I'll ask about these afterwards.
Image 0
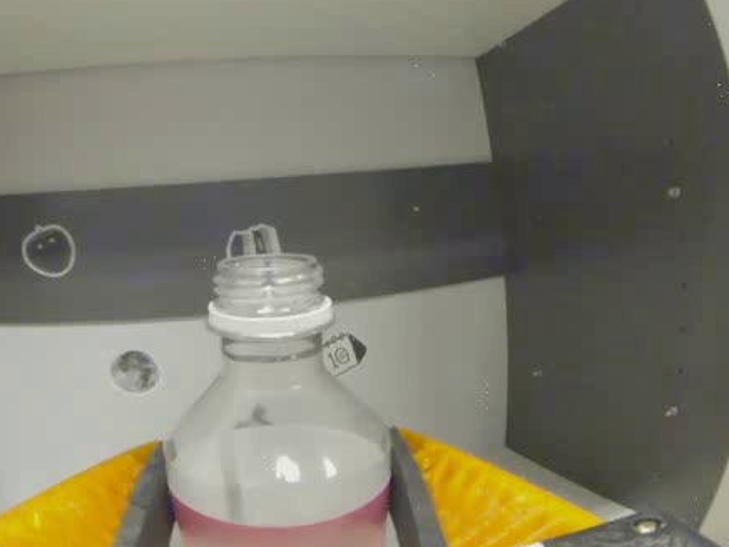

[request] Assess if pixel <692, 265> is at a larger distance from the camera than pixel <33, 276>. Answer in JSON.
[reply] {"result": false}
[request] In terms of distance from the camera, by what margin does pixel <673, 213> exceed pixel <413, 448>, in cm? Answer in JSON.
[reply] {"result_cm": 15.2}
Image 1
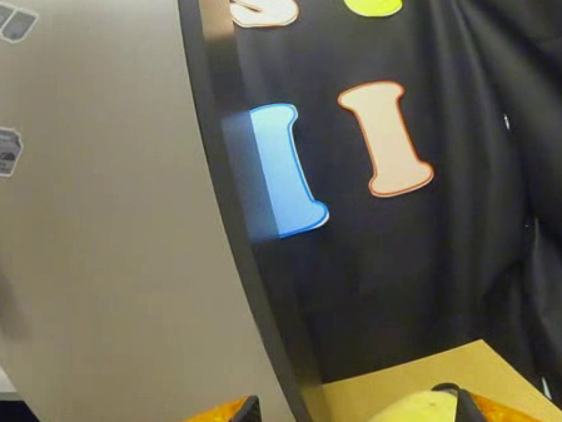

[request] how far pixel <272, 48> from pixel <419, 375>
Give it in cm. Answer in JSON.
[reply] {"result_cm": 89.8}
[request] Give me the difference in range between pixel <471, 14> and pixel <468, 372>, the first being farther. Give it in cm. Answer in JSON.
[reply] {"result_cm": 23.3}
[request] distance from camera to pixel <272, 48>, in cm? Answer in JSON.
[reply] {"result_cm": 88.2}
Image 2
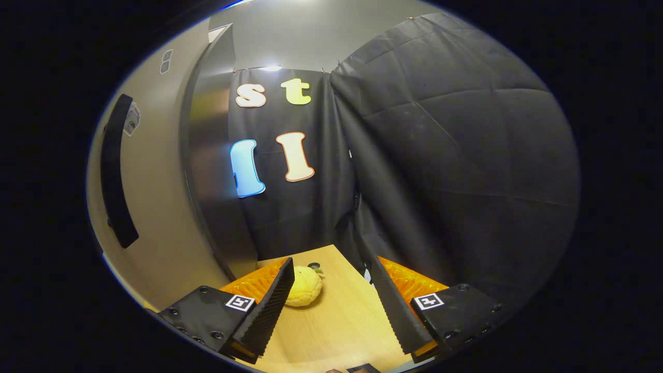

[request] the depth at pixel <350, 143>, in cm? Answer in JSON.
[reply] {"result_cm": 94.7}
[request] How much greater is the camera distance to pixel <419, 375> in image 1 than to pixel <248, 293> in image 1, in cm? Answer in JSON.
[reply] {"result_cm": 42.7}
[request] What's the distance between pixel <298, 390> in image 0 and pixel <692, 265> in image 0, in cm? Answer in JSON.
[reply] {"result_cm": 27.4}
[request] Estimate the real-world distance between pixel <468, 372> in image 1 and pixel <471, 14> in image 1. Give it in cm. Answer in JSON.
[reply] {"result_cm": 105.4}
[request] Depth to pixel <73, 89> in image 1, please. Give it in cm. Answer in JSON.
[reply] {"result_cm": 26.2}
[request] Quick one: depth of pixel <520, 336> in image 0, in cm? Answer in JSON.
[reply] {"result_cm": 49.2}
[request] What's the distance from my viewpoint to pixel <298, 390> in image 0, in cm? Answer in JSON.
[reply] {"result_cm": 13.2}
